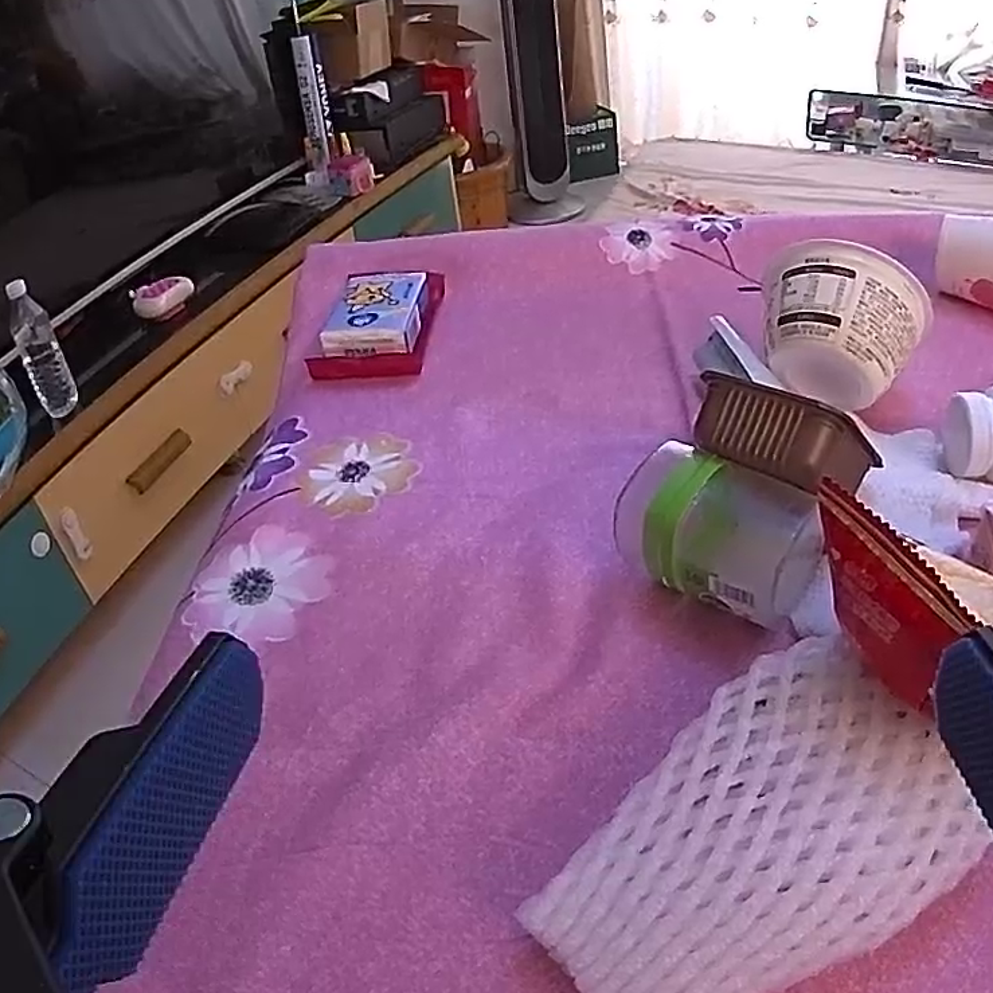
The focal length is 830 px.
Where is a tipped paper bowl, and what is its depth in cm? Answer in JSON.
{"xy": [843, 324], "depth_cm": 37.6}
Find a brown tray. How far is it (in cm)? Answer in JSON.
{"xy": [784, 440], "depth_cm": 30.5}
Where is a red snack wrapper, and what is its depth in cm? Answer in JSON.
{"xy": [875, 606], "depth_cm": 21.5}
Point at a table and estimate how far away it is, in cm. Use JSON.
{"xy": [379, 875], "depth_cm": 23.1}
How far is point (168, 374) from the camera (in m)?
1.294
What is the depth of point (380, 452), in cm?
41.9
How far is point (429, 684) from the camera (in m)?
0.298
